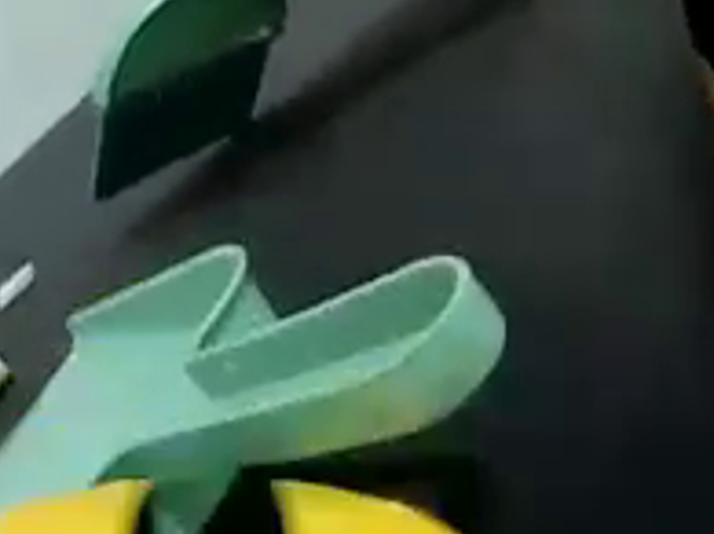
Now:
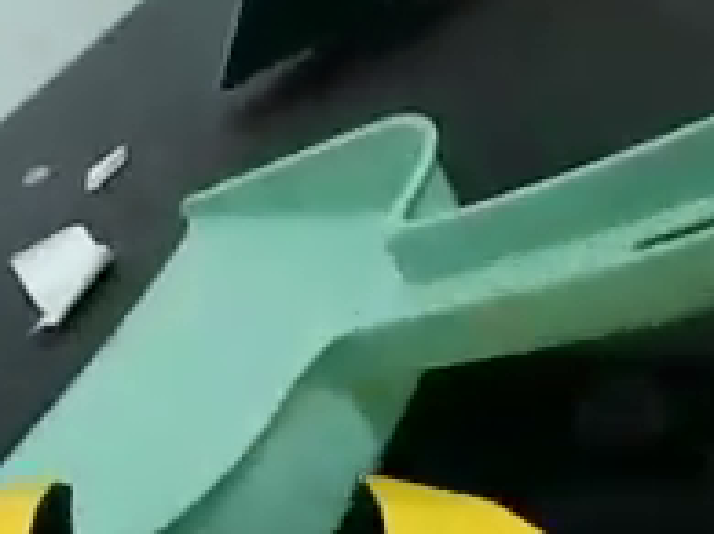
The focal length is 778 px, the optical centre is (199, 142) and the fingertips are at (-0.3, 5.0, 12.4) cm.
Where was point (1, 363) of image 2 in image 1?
out of view
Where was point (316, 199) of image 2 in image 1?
[161, 323]
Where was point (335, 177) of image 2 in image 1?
[175, 300]
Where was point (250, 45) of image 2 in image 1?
[117, 164]
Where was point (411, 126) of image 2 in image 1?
[229, 255]
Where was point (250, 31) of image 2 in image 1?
[115, 151]
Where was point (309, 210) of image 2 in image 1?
[156, 333]
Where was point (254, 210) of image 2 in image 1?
[123, 326]
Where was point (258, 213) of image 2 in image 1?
[126, 330]
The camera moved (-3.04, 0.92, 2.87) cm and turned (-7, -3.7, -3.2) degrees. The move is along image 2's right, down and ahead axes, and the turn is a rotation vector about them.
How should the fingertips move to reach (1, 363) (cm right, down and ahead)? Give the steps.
In image 1: out of view, so can't triangulate
Depth ≈ 26.5 cm
Right of the camera ≈ -7.1 cm
Down from the camera ≈ 7.9 cm
Offset = (right, down, depth) - fingertips = (-7.1, 7.9, 26.5) - (-0.3, 5.0, 12.4) = (-6.8, 2.9, 14.1) cm
Between the fingers? no
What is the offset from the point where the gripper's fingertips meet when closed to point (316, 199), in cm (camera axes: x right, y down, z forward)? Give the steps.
In image 1: (161, 323)
Lens distortion: small
Corrected for the turn = (161, 323) rotated by (7, 3.7, 3.2) degrees = (204, 224)
Disparity in x = 204 - 316 = -112 px
Pixels from centre = 204 - 199 = 5 px
Depth = (focal length * move right - pixels from centre * move ahead) / disparity = (778 * (-3.04) - 5 * 2.87) / (-112) = (-2365.12 - 14.35) / (-112) = -2379.47 / (-112) = 21.2 cm
Right of the camera = (x - centre x) * depth / focal length = (316 - 199) * 21.2 / 778 = 3.2 cm
Down from the camera = (y - centre y) * depth / focal length = (199 - 142) * 21.2 / 778 = 1.6 cm
Offset = (right, down, depth) - fingertips = (3.2, 1.6, 21.2) - (-0.3, 5.0, 12.4) = (3.5, -3.4, 8.8) cm
Between the fingers? no
